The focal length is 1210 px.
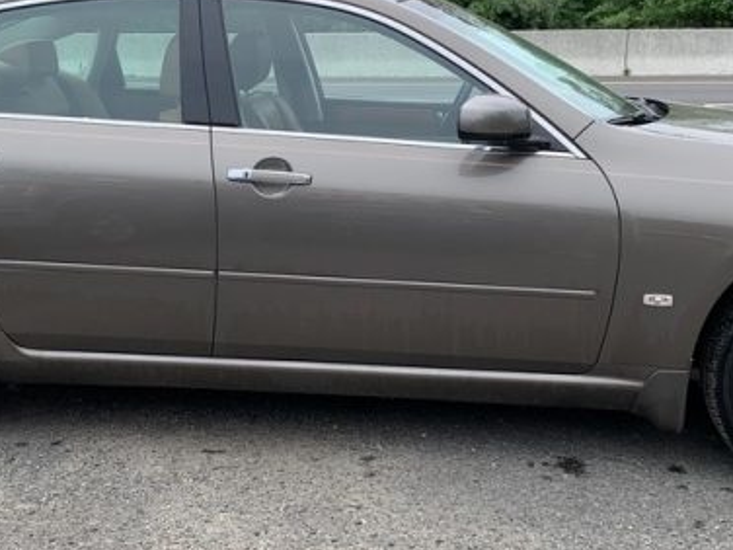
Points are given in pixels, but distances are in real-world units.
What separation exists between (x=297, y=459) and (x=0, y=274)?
45.2 inches

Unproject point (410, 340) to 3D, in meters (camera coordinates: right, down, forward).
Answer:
(0.14, 0.20, 3.85)

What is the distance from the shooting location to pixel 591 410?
174 inches

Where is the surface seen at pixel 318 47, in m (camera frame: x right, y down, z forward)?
(-0.16, -0.77, 4.07)

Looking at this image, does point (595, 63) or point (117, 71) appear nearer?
point (117, 71)

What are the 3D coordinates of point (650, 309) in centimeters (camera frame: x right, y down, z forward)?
(86, 10, 373)

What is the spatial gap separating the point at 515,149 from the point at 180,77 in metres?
1.13

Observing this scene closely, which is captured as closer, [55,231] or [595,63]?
[55,231]

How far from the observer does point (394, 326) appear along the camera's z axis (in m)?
3.84

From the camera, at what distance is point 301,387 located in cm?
397

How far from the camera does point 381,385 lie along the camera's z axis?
3.92 m

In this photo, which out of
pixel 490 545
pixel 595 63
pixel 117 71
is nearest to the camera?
pixel 490 545

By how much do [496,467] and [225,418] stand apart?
1009mm

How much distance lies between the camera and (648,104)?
179 inches

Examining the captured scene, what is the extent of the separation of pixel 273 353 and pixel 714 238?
4.67 feet

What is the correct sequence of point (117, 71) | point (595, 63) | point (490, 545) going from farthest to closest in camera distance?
point (595, 63), point (117, 71), point (490, 545)

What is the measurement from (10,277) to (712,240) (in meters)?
2.23

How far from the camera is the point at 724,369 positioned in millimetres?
3742

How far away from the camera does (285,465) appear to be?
394cm

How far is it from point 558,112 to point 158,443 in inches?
68.0

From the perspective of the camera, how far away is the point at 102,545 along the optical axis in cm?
339

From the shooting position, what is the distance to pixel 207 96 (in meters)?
3.93
